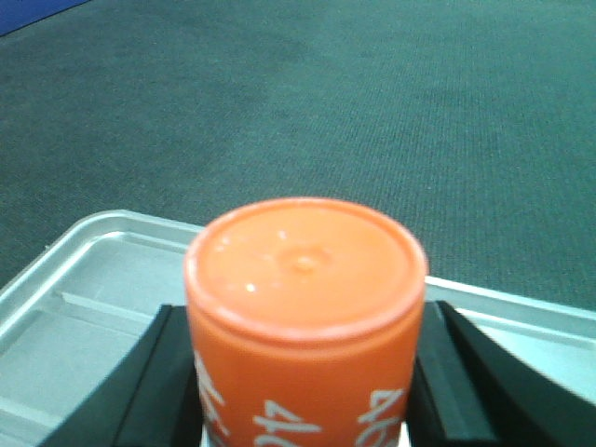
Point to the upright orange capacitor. <306, 306>
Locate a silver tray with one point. <83, 279>
